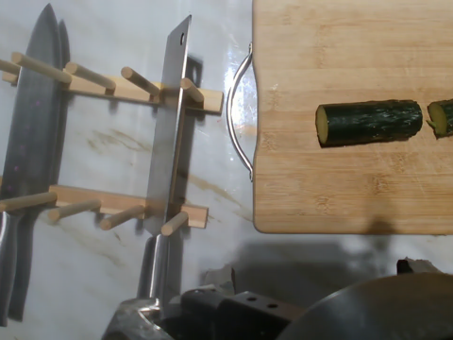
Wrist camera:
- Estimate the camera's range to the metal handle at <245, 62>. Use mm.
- 418 millimetres.
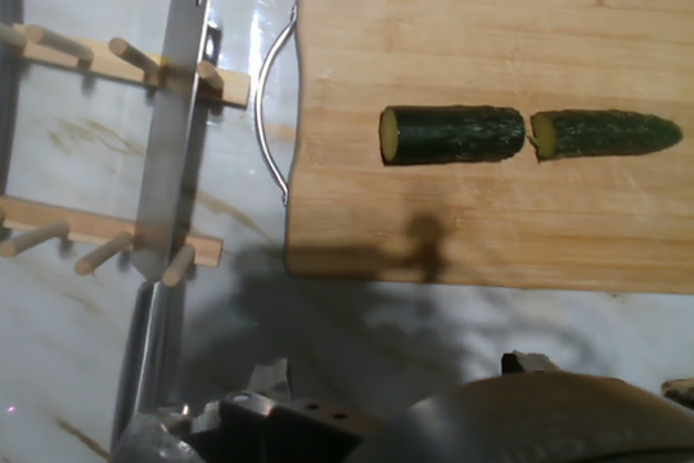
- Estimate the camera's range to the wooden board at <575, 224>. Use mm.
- 418 millimetres.
